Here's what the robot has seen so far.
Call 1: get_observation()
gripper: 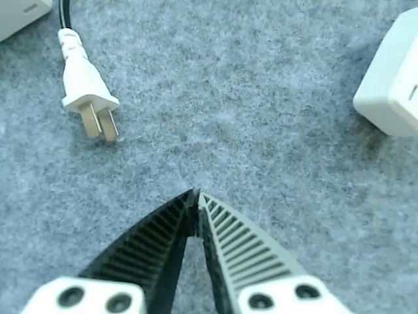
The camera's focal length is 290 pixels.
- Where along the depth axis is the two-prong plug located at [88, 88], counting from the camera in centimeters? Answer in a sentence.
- I'd estimate 11.7 centimeters.
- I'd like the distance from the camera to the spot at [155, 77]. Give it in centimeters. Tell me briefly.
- Maybe 13.6 centimeters.
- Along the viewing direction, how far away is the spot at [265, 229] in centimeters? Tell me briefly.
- 12.9 centimeters.
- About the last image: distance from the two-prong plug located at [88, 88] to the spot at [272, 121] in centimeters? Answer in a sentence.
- It's about 7.9 centimeters.
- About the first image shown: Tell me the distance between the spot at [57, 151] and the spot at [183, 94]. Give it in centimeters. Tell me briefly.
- approx 6.3 centimeters
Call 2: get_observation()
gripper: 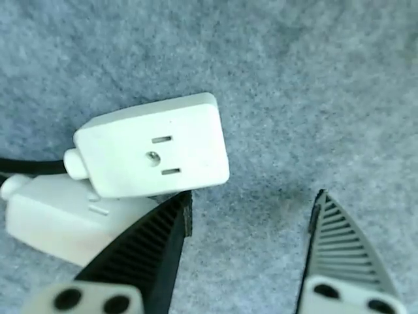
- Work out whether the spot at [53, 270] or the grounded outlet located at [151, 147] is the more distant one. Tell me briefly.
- Probably the spot at [53, 270].
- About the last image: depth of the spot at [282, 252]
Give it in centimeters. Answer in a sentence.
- Its depth is about 14.3 centimeters.
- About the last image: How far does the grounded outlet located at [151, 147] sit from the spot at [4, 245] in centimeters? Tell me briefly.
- 10.4 centimeters
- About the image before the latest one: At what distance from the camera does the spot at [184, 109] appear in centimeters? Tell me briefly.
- Looks like 13.5 centimeters.
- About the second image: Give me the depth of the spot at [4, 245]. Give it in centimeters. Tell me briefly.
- Roughly 14.5 centimeters.
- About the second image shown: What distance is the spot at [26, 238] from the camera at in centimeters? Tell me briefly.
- Approximately 11.1 centimeters.
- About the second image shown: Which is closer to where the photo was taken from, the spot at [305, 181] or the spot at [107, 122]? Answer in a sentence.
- Pretty sure it's the spot at [107, 122].
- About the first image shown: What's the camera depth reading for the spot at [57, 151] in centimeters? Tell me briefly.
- Estimated at 13.4 centimeters.
